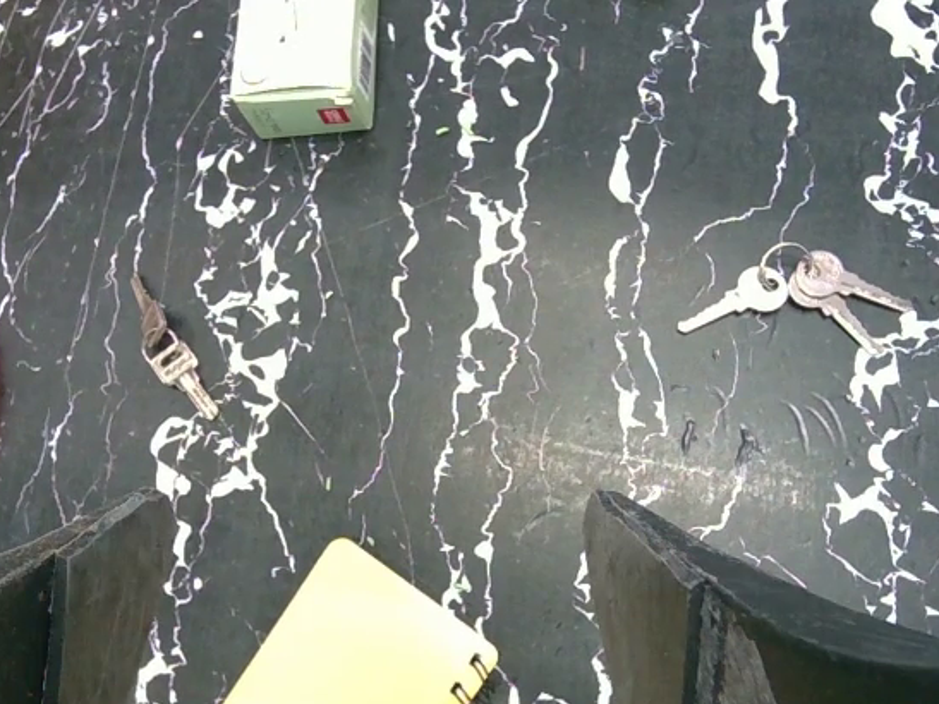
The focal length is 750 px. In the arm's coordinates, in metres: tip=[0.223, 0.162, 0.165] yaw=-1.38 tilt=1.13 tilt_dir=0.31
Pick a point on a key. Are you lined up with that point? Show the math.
Key: pixel (175, 361)
Where the gripper would land, going straight down: (480, 553)
Offset right in the image ≈ -0.135 m
Offset up in the image ≈ 0.087 m
Image right, in the arm's axes = (cos(yaw), sin(yaw)) = (cos(-1.38), sin(-1.38)) = (0.190, -0.982)
Image up, in the arm's axes = (-sin(yaw), cos(yaw)) = (0.982, 0.190)
Move = offset right * image right + offset up * image up = -0.135 * (0.190, -0.982) + 0.087 * (0.982, 0.190) = (0.060, 0.149) m
Target = tip + move = (0.223, 0.162) + (0.060, 0.149) = (0.283, 0.311) m
Length of the move = sqrt(0.060^2 + 0.149^2) = 0.161 m
Lined up (within 0.02 m)? 0.161 >= 0.02, so no
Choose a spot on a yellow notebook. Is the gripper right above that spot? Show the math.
Yellow notebook: pixel (357, 687)
Where the gripper would land, going straight down: (480, 553)
Offset right in the image ≈ -0.048 m
Offset up in the image ≈ -0.051 m
Image right, in the arm's axes = (cos(yaw), sin(yaw)) = (cos(-1.38), sin(-1.38)) = (0.190, -0.982)
Image up, in the arm's axes = (-sin(yaw), cos(yaw)) = (0.982, 0.190)
Move = offset right * image right + offset up * image up = -0.048 * (0.190, -0.982) + (-0.051) * (0.982, 0.190) = (-0.059, 0.037) m
Target = tip + move = (0.223, 0.162) + (-0.059, 0.037) = (0.164, 0.199) m
Length of the move = sqrt((-0.059)^2 + 0.037^2) = 0.070 m
Lined up (within 0.02 m)? 0.070 >= 0.02, so no
